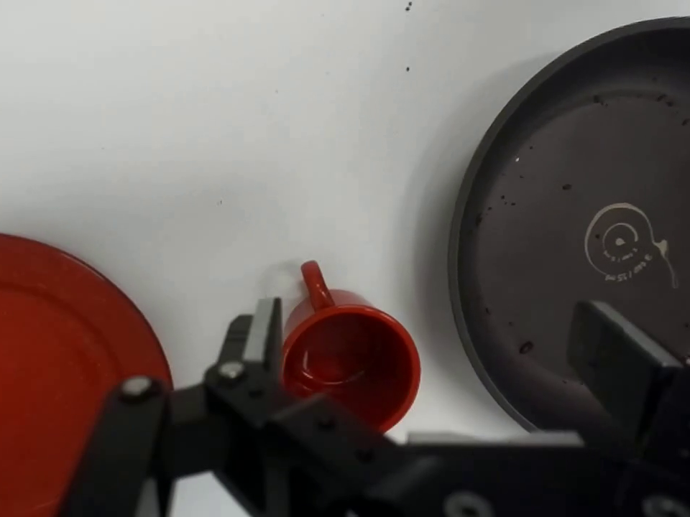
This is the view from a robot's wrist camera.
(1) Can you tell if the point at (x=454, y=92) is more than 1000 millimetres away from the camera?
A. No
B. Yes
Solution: A
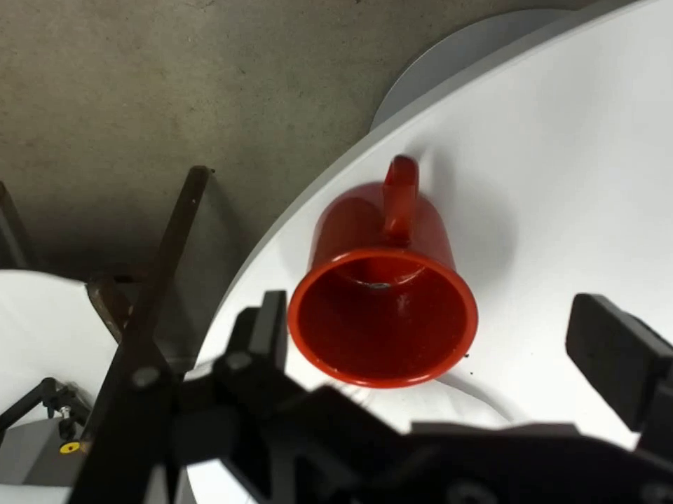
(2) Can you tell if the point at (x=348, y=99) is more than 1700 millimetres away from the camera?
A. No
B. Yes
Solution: A
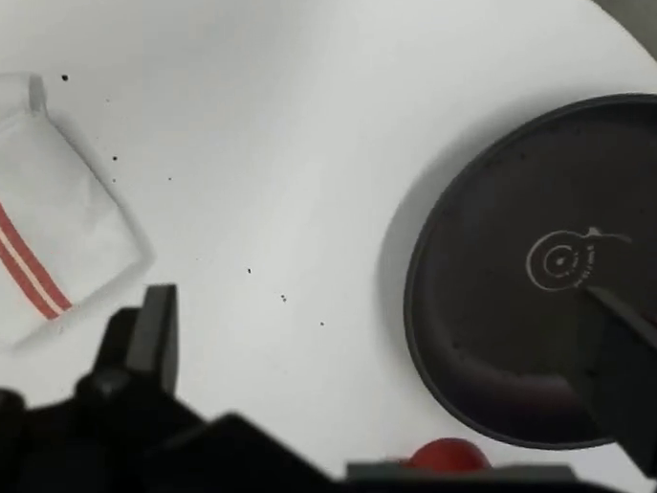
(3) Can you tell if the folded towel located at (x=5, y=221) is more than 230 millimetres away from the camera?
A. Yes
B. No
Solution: A
